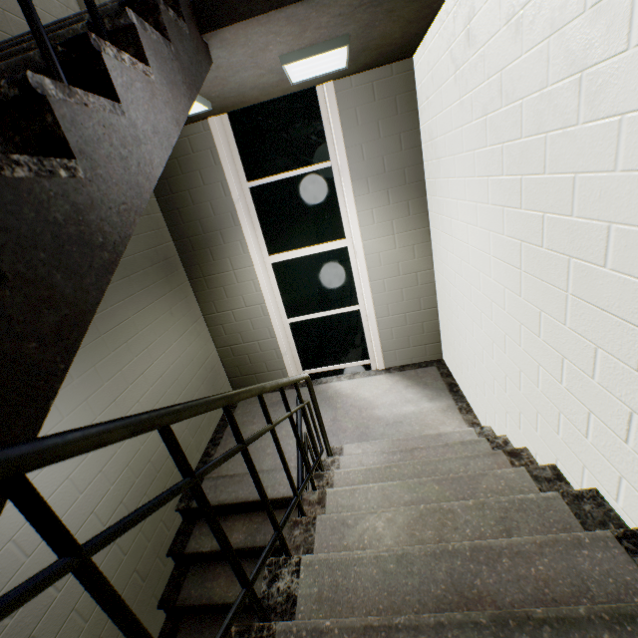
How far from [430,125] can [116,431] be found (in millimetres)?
3347

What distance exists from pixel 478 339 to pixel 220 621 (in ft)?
10.2

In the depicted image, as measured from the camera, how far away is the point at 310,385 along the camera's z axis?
2570 mm

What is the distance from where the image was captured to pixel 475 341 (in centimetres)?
282

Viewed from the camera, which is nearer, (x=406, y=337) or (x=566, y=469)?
(x=566, y=469)

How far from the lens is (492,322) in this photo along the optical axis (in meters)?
2.34

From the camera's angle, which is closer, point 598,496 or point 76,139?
point 76,139

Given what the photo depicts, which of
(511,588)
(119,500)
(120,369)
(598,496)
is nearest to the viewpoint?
(511,588)

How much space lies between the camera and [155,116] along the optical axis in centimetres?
115

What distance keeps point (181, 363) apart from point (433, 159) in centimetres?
335

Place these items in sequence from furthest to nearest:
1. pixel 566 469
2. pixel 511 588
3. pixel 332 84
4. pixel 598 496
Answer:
pixel 332 84 → pixel 566 469 → pixel 598 496 → pixel 511 588

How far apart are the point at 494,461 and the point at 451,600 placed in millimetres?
1256

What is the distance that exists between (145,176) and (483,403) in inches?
120

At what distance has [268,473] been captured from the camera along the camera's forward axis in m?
3.17

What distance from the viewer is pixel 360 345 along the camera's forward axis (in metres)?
4.48

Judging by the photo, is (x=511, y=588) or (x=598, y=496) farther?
(x=598, y=496)

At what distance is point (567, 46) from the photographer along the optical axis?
1159mm

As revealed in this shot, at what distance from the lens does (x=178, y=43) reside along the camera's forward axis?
1.48 m

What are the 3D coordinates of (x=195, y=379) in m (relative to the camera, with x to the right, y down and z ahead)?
(-1.47, 0.72, 3.80)

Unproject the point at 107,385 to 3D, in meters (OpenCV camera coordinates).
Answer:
(-1.69, 0.53, 2.54)

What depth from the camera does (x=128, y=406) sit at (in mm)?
2713

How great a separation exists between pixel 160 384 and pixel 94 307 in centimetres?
274

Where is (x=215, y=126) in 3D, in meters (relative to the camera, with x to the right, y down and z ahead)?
(-1.08, -2.02, 3.35)
